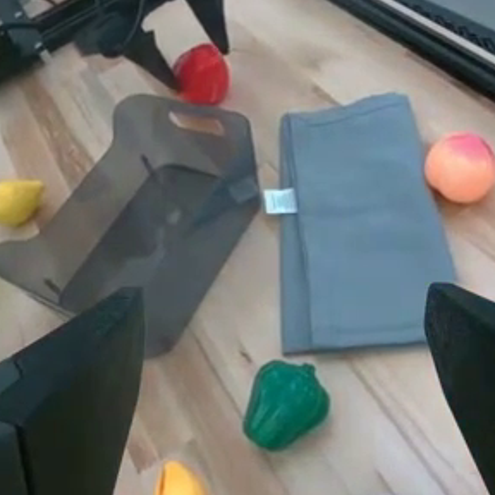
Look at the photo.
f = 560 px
In this image, the depth of the pink-orange peach at pixel (463, 171) is roughly 41 cm.
Seen from the camera, of the grey-blue cloth at pixel (363, 234) and the yellow lemon at pixel (12, 200) the further one is the yellow lemon.
The Euclidean distance from the pink-orange peach at pixel (463, 171) to the grey-blue cloth at pixel (363, 234) measures 9 cm.
A grasp on the grey-blue cloth at pixel (363, 234) requires a jaw opening of about 12 cm.
